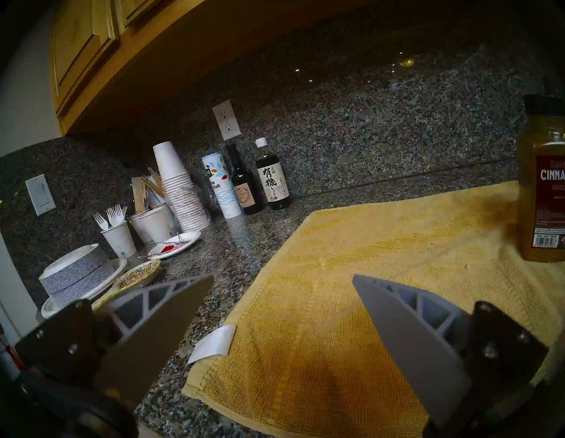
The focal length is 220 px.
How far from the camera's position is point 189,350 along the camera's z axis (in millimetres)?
220

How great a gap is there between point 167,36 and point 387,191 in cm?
58.5

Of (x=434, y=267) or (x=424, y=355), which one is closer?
(x=424, y=355)

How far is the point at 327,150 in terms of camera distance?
0.599 m

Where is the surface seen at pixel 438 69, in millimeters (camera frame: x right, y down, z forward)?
(379, -364, 429)

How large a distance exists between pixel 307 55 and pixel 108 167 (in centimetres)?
75.5

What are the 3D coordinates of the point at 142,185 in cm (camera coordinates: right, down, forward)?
(-53.1, -13.0, 76.7)

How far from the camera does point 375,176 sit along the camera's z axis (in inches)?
23.04

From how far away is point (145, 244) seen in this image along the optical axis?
2.278 ft

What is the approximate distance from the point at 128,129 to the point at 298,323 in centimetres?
96.4

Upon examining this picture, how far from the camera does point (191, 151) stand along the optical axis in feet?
2.437

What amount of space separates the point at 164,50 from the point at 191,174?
44.2 centimetres

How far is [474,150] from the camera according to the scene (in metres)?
0.472

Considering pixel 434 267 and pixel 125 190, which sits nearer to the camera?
pixel 434 267

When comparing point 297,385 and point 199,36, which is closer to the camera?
point 297,385

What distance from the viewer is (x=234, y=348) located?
0.669 feet

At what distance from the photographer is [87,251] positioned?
0.450 m

